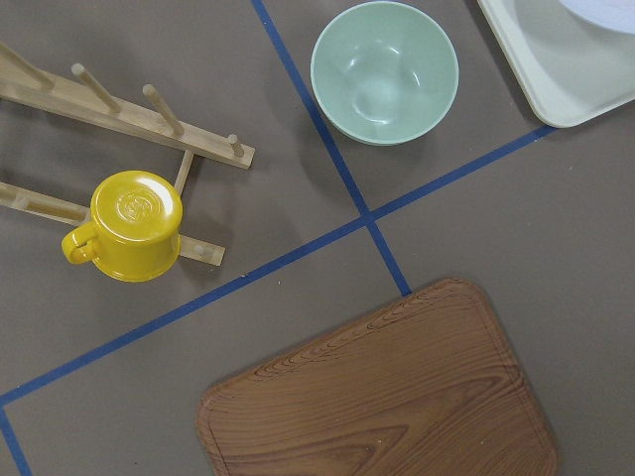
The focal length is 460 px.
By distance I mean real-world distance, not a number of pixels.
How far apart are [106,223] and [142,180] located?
4.4 centimetres

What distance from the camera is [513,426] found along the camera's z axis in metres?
0.433

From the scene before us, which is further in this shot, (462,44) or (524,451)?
(462,44)

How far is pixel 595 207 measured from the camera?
0.465 m

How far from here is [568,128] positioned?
471 millimetres

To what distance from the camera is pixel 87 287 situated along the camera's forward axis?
0.448 m

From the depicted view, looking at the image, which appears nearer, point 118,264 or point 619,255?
point 118,264

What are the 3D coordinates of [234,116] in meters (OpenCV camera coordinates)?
(-0.084, -0.125, 0.465)

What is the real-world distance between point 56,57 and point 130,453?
1.311ft

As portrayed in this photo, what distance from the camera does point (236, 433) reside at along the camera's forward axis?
42.6 cm

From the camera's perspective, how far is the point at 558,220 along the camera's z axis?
1.519 ft

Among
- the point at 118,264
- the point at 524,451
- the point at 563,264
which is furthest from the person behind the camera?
the point at 563,264

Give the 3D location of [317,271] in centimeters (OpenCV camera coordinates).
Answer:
(-0.1, 3.1, 45.4)

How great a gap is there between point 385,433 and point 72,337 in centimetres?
31.1

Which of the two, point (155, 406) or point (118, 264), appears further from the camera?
point (155, 406)

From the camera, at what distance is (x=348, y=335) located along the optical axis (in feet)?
1.429

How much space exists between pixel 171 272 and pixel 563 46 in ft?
1.517

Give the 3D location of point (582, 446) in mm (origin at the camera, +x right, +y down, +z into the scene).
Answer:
(257, 200, 443)

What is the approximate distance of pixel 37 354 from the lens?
44.1 cm

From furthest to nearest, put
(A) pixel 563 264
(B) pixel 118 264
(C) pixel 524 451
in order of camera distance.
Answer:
1. (A) pixel 563 264
2. (C) pixel 524 451
3. (B) pixel 118 264

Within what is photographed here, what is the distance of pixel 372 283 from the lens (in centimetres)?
45.4

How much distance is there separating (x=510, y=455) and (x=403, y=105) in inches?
13.86

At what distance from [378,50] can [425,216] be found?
17.1 cm
